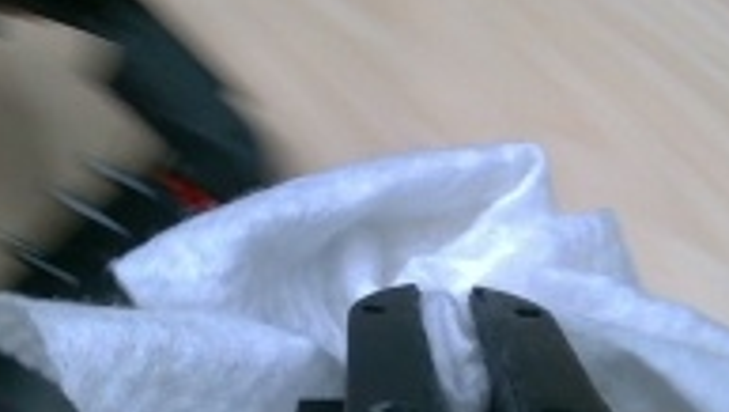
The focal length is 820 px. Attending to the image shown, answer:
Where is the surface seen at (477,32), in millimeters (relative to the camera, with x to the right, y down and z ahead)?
(30, -45, 222)

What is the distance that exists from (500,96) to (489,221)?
0.11 metres

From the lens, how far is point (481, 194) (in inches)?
3.83

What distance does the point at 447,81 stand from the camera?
0.691ft

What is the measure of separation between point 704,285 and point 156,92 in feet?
0.37

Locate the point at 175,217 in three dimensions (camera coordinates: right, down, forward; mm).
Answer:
(-32, 2, 139)

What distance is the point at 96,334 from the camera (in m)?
0.09

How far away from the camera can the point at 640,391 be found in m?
0.09

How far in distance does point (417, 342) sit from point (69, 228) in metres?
0.08

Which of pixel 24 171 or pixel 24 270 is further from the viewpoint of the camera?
pixel 24 171

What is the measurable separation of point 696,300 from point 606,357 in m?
0.08

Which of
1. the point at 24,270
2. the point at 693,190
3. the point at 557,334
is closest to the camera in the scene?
the point at 557,334

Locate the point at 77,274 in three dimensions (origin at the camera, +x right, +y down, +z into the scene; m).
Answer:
(-0.048, 0.011, 0.135)

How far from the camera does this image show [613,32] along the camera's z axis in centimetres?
21.9

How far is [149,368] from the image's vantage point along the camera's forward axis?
0.280 ft

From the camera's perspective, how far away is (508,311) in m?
0.09

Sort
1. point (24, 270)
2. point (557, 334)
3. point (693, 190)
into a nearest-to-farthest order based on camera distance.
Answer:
1. point (557, 334)
2. point (24, 270)
3. point (693, 190)

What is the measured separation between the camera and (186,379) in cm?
8.6

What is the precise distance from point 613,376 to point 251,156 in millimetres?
75

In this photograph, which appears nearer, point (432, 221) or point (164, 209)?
point (432, 221)

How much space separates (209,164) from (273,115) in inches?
2.63

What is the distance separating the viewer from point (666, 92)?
7.96 inches
